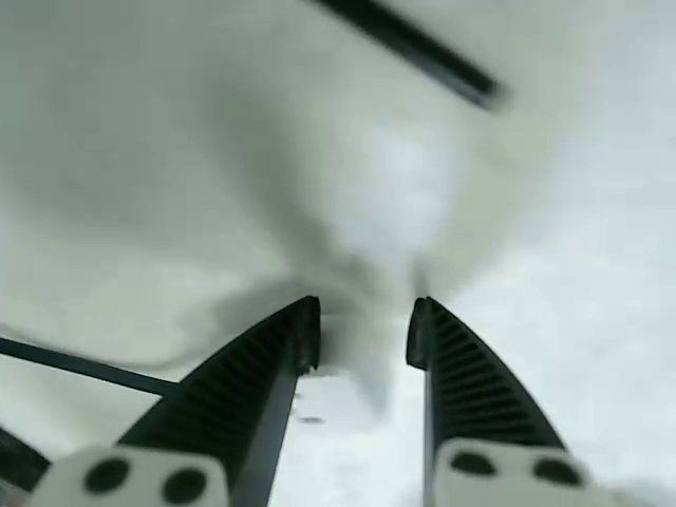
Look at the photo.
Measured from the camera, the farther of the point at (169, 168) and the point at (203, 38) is the point at (169, 168).
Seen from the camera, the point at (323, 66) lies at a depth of 9.2cm.
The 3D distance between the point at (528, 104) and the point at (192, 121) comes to 7.0cm.
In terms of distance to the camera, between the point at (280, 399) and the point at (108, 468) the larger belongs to the point at (280, 399).
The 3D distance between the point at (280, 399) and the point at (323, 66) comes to 7.2cm.
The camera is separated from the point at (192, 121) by 10.4cm.
